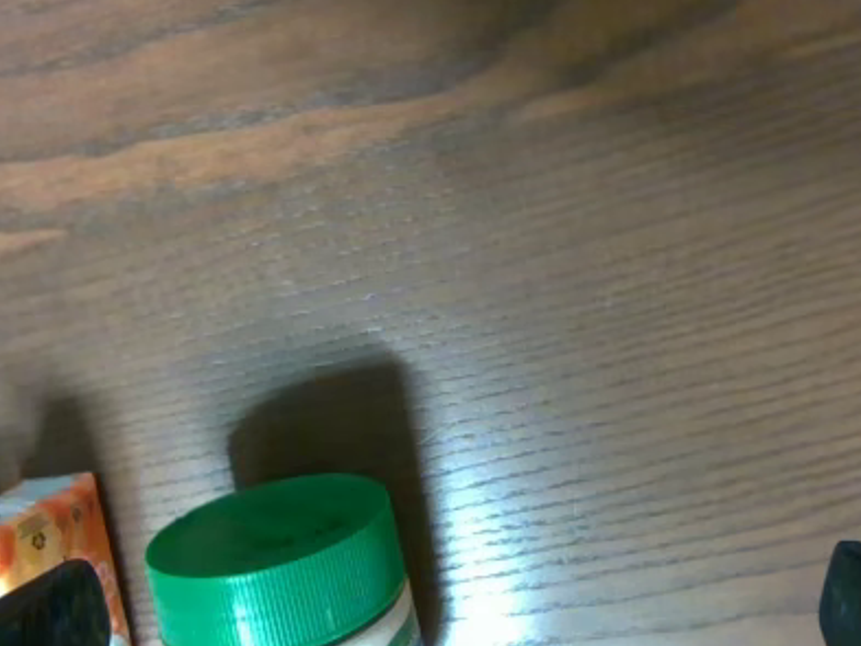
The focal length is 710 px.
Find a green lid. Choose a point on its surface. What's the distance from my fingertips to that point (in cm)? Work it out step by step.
Where the fingertips would meet: pixel (447, 617), depth ≈ 9.5 cm
Green lid: pixel (277, 574), depth ≈ 16.1 cm
Forward = object depth - fingertip depth = 16.1 - 9.5 = 6.6 cm
Right of the fingertips ≈ -3.9 cm
Down from the fingertips ≈ 1.5 cm
Straight-line distance = sqrt(forward^2 + right^2 + down^2) = sqrt(6.6^2 + (-3.9)^2 + 1.5^2) = 7.8 cm
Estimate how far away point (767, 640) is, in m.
0.222
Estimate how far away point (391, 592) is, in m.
0.180
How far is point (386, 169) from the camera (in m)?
0.205
